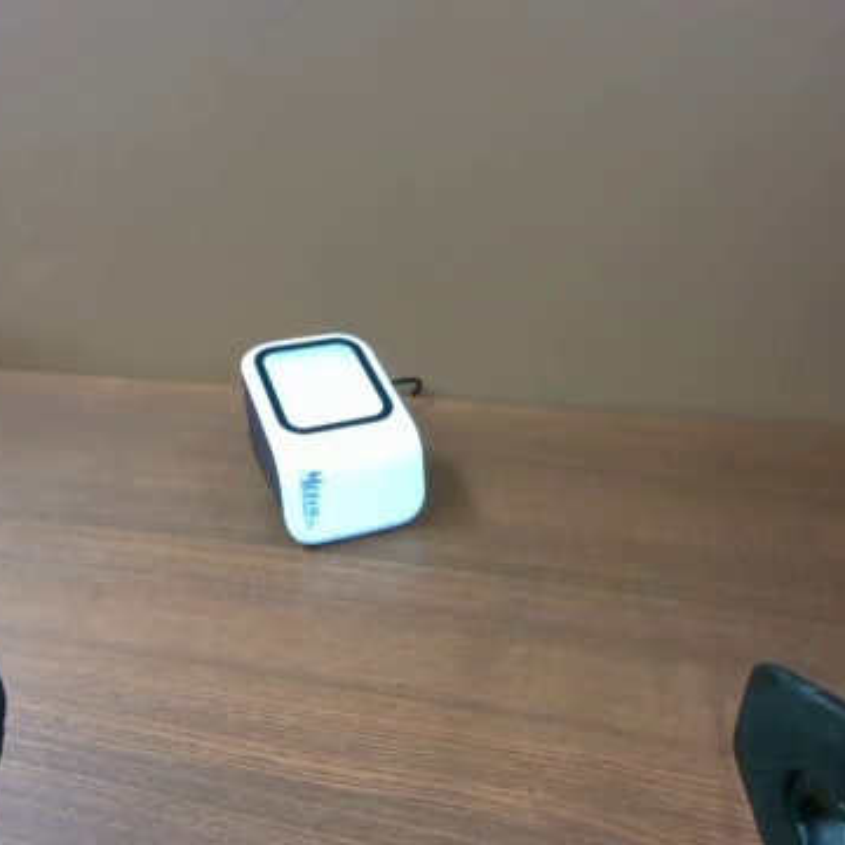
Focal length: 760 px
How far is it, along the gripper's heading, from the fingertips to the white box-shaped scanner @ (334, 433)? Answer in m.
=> 0.330
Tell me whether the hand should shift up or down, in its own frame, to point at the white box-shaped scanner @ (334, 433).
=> down
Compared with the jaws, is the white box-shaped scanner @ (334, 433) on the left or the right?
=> left
